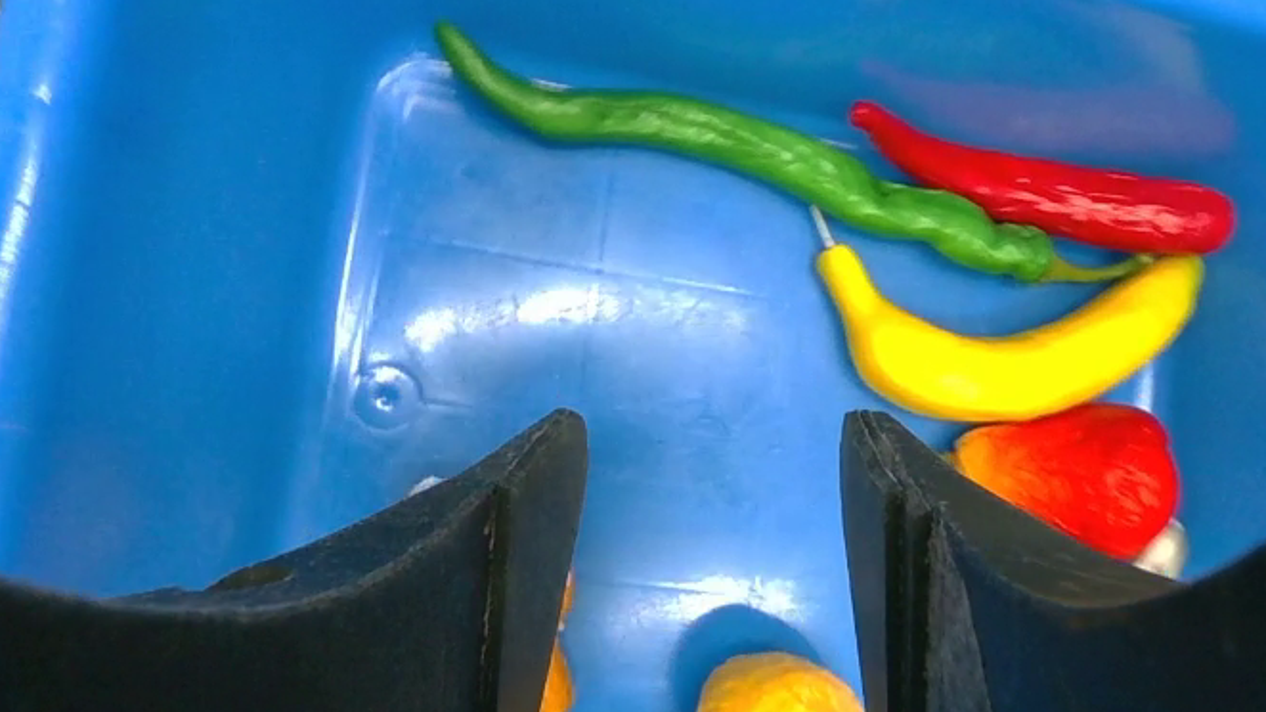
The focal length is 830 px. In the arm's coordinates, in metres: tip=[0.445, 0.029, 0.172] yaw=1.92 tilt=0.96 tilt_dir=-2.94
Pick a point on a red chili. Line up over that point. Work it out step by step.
Red chili: at (1123, 211)
Spot straight below the gripper: (631, 407)
Error right in the image ≈ 0.183 m
Error up in the image ≈ 0.073 m
Image right, in the arm's axes = (cos(yaw), sin(yaw)) = (cos(1.92), sin(1.92)) = (-0.342, 0.940)
Image up, in the arm's axes = (-sin(yaw), cos(yaw)) = (-0.940, -0.342)
Move = error right * image right + error up * image up = 0.183 * (-0.342, 0.940) + 0.073 * (-0.940, -0.342) = (-0.131, 0.147) m
Target = tip + move = (0.445, 0.029) + (-0.131, 0.147) = (0.314, 0.176) m
Length of the move = sqrt((-0.131)^2 + 0.147^2) = 0.197 m
Lined up before the move (within 0.02 m)? 0.197 >= 0.02, so no
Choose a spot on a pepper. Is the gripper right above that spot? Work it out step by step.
Pepper: at (679, 125)
Spot straight below the gripper: (631, 407)
Error right in the image ≈ 0.014 m
Error up in the image ≈ 0.099 m
Image right, in the arm's axes = (cos(yaw), sin(yaw)) = (cos(1.92), sin(1.92)) = (-0.342, 0.940)
Image up, in the arm's axes = (-sin(yaw), cos(yaw)) = (-0.940, -0.342)
Move = error right * image right + error up * image up = 0.014 * (-0.342, 0.940) + 0.099 * (-0.940, -0.342) = (-0.098, -0.021) m
Target = tip + move = (0.445, 0.029) + (-0.098, -0.021) = (0.347, 0.008) m
Length of the move = sqrt((-0.098)^2 + (-0.021)^2) = 0.100 m
Lined up (within 0.02 m)? 0.100 >= 0.02, so no
